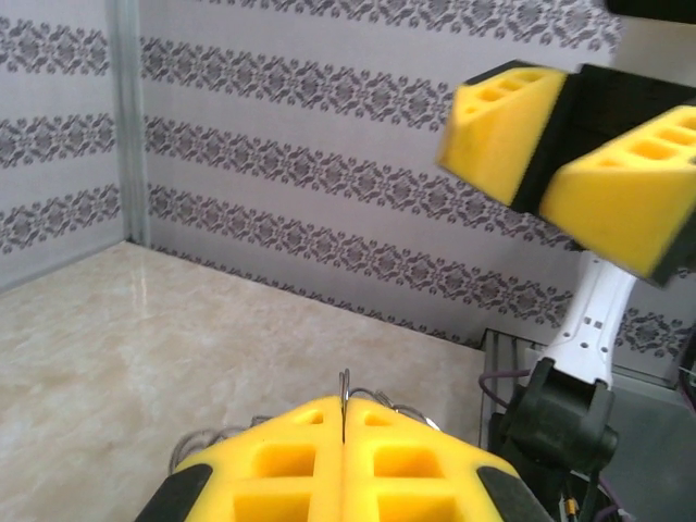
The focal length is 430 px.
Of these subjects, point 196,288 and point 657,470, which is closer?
point 657,470

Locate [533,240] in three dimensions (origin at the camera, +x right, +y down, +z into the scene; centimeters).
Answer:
(29.7, -3.7, 65.7)

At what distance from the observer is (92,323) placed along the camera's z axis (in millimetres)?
601

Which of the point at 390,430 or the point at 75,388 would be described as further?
the point at 75,388

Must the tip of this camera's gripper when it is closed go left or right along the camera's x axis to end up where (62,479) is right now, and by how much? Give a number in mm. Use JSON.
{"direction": "left", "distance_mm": 258}

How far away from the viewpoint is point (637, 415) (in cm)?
58.0

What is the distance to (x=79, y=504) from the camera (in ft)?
1.22

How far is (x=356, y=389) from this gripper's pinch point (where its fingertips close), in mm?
472

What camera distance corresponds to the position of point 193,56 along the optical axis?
734 millimetres

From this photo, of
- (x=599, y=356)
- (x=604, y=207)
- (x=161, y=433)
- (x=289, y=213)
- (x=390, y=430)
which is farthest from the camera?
(x=289, y=213)

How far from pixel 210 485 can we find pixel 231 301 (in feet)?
2.19

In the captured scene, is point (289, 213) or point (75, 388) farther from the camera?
point (289, 213)

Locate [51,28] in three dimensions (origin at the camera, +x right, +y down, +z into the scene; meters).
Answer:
(-0.444, -0.362, 0.649)

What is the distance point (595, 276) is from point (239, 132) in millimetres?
603

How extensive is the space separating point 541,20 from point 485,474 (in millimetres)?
649

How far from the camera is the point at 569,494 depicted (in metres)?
0.45

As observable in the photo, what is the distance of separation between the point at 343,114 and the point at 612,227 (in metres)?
0.61

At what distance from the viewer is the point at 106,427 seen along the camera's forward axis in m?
0.45

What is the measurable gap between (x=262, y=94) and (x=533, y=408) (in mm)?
617

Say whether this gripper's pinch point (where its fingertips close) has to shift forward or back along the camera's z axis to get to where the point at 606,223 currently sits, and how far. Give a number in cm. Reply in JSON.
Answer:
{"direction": "forward", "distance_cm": 2.6}

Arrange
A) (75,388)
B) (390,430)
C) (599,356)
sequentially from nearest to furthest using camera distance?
1. (390,430)
2. (599,356)
3. (75,388)

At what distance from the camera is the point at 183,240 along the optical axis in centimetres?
89.2

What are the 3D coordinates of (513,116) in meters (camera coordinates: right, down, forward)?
(0.064, -0.055, 0.158)

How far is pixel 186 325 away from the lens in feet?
2.06

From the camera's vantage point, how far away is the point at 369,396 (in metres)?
0.55

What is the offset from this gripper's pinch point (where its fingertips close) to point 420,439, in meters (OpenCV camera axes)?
(0.013, -0.004, -0.021)

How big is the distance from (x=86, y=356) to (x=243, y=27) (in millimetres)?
547
